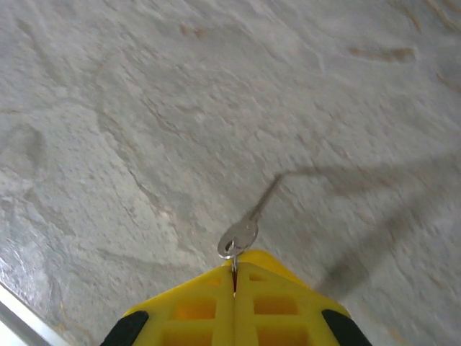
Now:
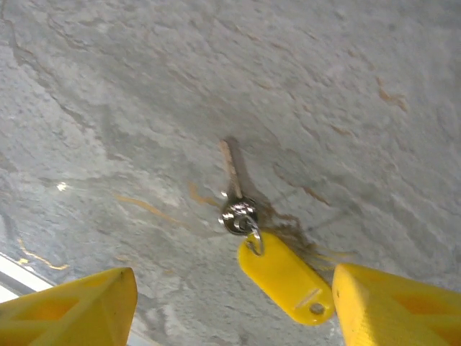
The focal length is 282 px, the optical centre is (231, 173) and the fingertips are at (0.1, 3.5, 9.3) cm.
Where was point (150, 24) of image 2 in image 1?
[253, 127]
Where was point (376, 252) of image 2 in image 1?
out of view
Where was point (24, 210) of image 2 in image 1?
[74, 276]
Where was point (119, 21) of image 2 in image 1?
[220, 116]
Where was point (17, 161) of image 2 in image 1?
[77, 225]
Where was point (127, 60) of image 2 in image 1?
[220, 156]
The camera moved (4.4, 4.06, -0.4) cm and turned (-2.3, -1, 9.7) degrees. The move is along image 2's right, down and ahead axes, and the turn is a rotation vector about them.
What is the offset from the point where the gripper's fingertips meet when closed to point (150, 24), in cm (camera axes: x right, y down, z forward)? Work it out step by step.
Same point in image 1: (253, 127)
Lens distortion: small
With the camera's turn undone = (253, 127) rotated by (2.3, 1, -9.7) degrees = (249, 112)
Disparity in x = 249 - 150 = 99 px
Pixels from centre = 249 - 231 = 18 px
Depth = (focal length * move right - pixels from centre * move ahead) / disparity = (282 * 4.4 - 18 * (-0.4)) / 99 = (1240.8 - (-7.2)) / 99 = 1248 / 99 = 12.6 cm
Right of the camera = (x - centre x) * depth / focal length = (150 - 231) * 12.6 / 282 = -3.6 cm
Down from the camera = (y - centre y) * depth / focal length = (24 - 173) * 12.6 / 282 = -6.7 cm
Offset = (right, down, depth) - fingertips = (-3.6, -6.7, 12.6) - (0.1, 3.5, 9.3) = (-3.7, -10.2, 3.3) cm
Between the fingers? no
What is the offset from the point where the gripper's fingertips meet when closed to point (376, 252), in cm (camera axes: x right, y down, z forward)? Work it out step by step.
Same point in image 1: out of view, so can't triangulate
Estimated depth ~ 11.3 cm
Right of the camera = (x - centre x) * depth / focal length = (376 - 231) * 11.3 / 282 = 5.8 cm
Down from the camera = (y - centre y) * depth / focal length = (252 - 173) * 11.3 / 282 = 3.2 cm
Offset = (right, down, depth) - fingertips = (5.8, 3.2, 11.3) - (0.1, 3.5, 9.3) = (5.7, -0.3, 2.0) cm
Between the fingers? no
